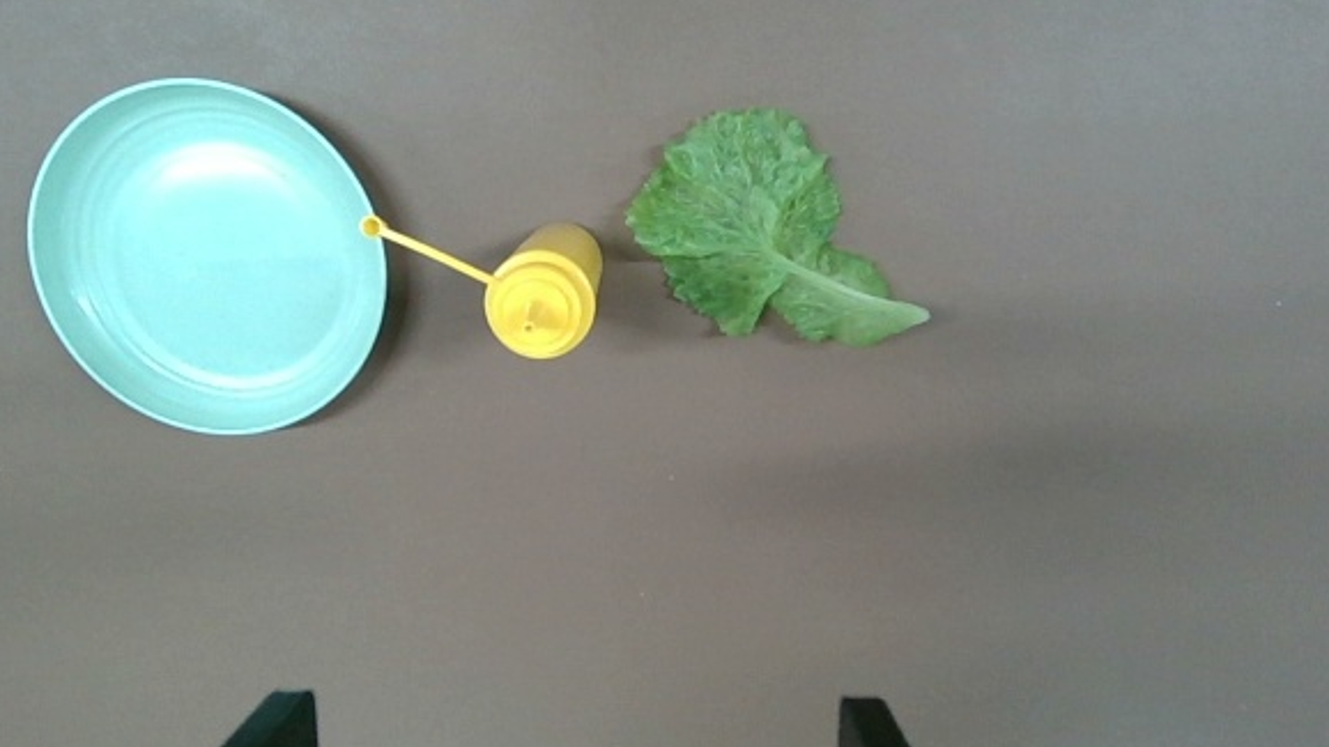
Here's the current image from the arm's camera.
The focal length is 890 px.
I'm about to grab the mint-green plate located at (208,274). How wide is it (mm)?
199
